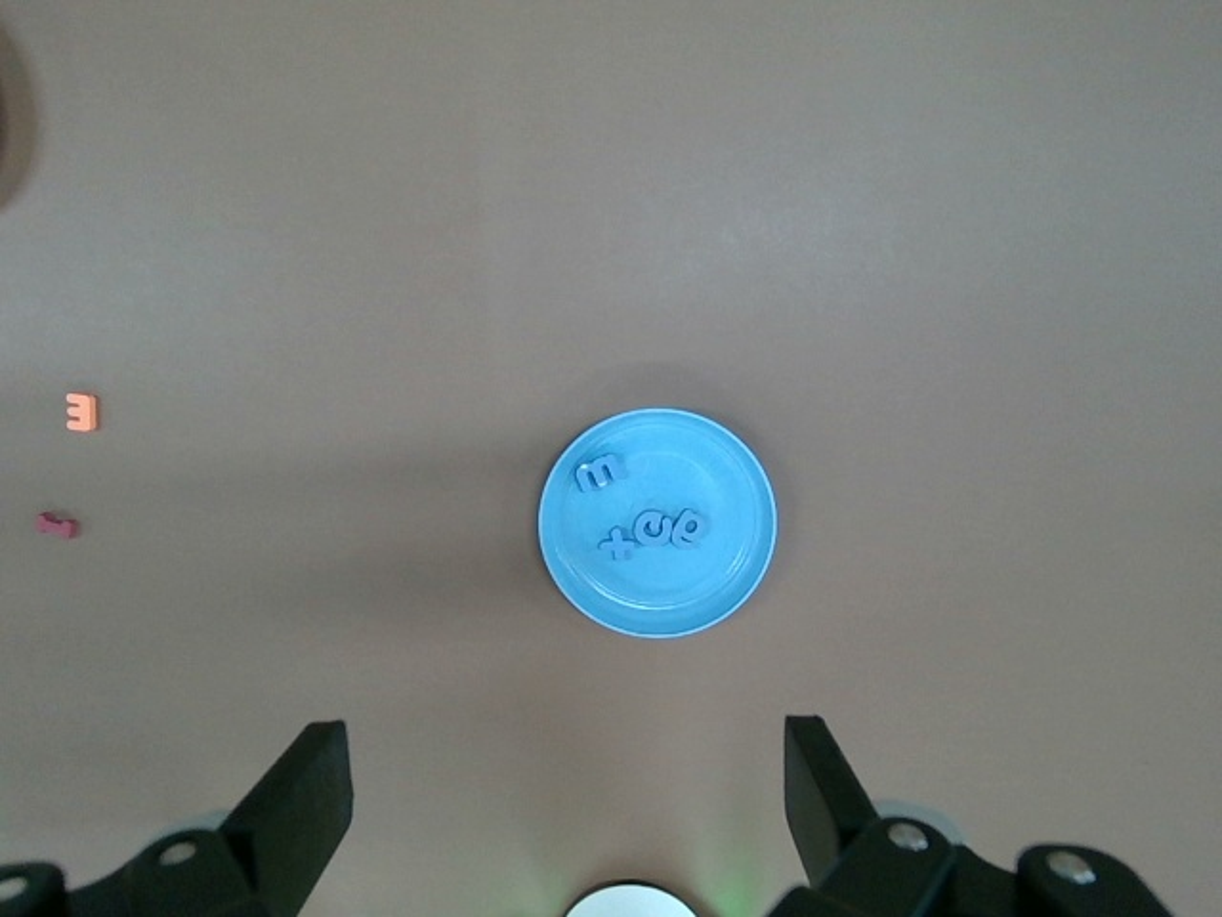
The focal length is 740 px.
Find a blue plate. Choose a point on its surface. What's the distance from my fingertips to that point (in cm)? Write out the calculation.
Where the fingertips would meet: pixel (566, 730), depth ≈ 16.4 cm
Blue plate: pixel (659, 505), depth ≈ 63.2 cm
Forward = object depth - fingertip depth = 63.2 - 16.4 = 46.8 cm
Right of the fingertips ≈ 4.9 cm
Down from the fingertips ≈ -2.3 cm
Distance = √(forward² + right² + down²) = √(46.8² + 4.9² + (-2.3)²) = 47.1 cm
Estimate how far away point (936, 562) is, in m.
0.638
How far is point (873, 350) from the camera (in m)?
0.608
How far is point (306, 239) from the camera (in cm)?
60.8
